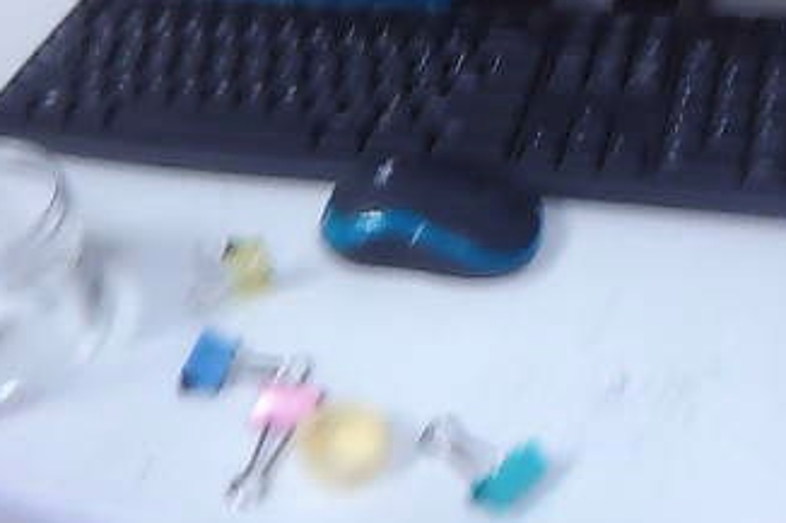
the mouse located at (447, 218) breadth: 4.9 cm
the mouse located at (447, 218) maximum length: 9.3 cm
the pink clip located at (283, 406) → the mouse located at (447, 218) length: 10.5 cm
